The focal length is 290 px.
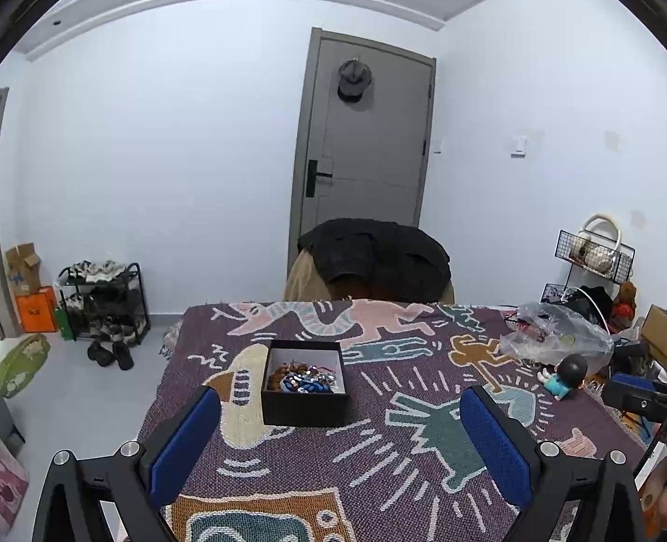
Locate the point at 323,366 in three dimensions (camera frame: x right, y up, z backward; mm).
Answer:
(-16, -148, -430)

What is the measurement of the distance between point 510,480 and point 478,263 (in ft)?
4.928

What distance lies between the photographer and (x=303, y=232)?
1.843m

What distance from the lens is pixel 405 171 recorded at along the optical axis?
1863 millimetres

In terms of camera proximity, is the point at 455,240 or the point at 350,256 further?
the point at 455,240

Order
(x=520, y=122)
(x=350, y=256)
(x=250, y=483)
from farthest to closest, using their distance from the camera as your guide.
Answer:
(x=520, y=122) → (x=350, y=256) → (x=250, y=483)

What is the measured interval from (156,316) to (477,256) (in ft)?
6.909

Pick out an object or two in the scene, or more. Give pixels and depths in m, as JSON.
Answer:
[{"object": "jewelry", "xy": [305, 378], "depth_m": 0.374}, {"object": "black box", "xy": [304, 401], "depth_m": 0.311}, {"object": "desk", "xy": [382, 468], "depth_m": 0.269}]

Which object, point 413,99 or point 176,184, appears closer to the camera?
point 176,184

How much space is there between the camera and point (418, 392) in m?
0.406

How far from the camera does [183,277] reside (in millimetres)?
1741

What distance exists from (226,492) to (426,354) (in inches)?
16.49

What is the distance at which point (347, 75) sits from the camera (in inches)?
56.98

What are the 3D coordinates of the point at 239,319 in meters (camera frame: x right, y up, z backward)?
(-0.192, -0.096, -0.561)

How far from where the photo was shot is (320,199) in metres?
1.796

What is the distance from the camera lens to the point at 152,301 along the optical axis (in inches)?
68.03

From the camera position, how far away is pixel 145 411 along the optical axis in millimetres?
1068

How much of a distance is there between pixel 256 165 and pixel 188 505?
172.9 centimetres
